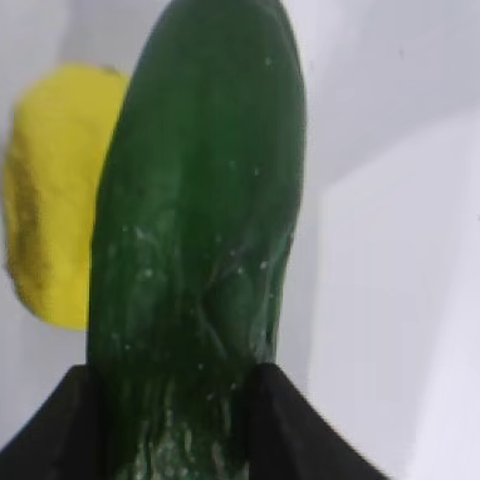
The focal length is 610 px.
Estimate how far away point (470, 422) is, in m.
0.174
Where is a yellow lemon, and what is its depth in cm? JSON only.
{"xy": [55, 226], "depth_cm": 14.3}
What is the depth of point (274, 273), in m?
0.107
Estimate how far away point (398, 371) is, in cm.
17.6
